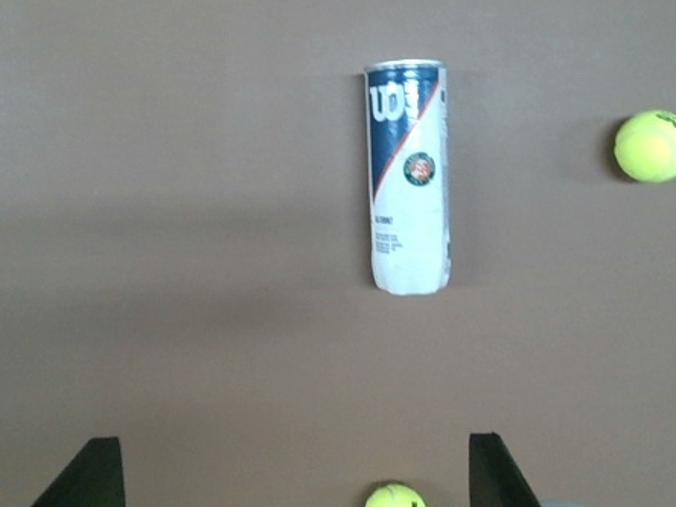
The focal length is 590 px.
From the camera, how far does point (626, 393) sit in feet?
2.073

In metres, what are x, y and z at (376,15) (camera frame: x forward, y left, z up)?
(0.556, -0.037, 0.228)

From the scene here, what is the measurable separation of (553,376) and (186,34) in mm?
511

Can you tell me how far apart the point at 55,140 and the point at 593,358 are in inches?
23.38

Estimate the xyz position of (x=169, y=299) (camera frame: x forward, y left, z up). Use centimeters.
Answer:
(60.9, 17.3, -4.7)

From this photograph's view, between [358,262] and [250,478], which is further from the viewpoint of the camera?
[250,478]

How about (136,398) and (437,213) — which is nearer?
(437,213)

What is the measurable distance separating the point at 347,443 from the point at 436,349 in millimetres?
140

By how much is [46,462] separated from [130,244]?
26.2cm

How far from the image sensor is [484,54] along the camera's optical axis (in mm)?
563

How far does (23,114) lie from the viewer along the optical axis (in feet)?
1.872

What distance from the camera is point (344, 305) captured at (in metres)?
0.612

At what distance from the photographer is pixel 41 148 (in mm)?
577

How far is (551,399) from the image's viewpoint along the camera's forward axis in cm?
63.3

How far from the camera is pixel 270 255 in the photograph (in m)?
0.601

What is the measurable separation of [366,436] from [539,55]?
0.428 meters

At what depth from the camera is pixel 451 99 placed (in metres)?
0.572

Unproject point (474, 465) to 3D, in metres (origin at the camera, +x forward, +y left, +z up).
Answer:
(0.153, -0.035, -0.054)

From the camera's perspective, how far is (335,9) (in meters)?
0.554

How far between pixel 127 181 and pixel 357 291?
25.7 cm

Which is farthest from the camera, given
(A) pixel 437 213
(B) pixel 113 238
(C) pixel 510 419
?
(C) pixel 510 419

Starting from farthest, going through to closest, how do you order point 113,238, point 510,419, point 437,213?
point 510,419
point 113,238
point 437,213

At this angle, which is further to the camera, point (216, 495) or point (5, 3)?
point (216, 495)
